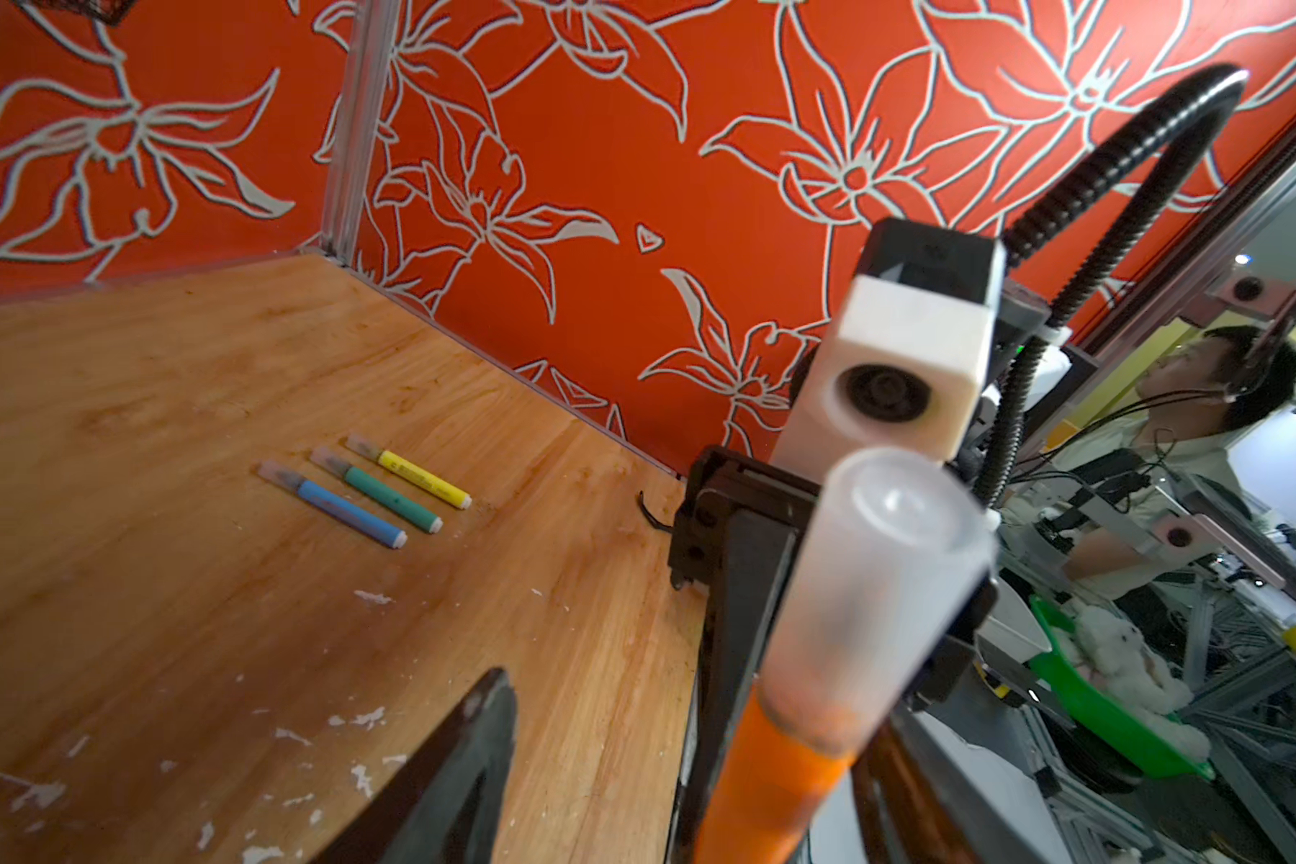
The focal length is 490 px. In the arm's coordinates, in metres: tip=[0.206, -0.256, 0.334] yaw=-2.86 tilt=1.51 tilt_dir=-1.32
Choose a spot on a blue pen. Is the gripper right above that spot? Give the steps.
Blue pen: pixel (351, 512)
Where the gripper would land: below the picture
Error right in the picture ≈ -0.162 m
Error up in the picture ≈ 0.281 m
Picture right, in the arm's axes = (cos(yaw), sin(yaw)) = (cos(-2.86), sin(-2.86)) = (-0.961, -0.278)
Picture up, in the arm's axes = (-sin(yaw), cos(yaw)) = (0.278, -0.961)
Move = error right × picture right + error up × picture up = -0.162 × (-0.961, -0.278) + 0.281 × (0.278, -0.961) = (0.234, -0.225) m
Target = tip + move = (0.206, -0.256) + (0.234, -0.225) = (0.440, -0.481) m
Length of the move = √(0.234² + (-0.225)²) = 0.325 m
Lined up (within 0.02 m)? 0.325 ≥ 0.02, so no
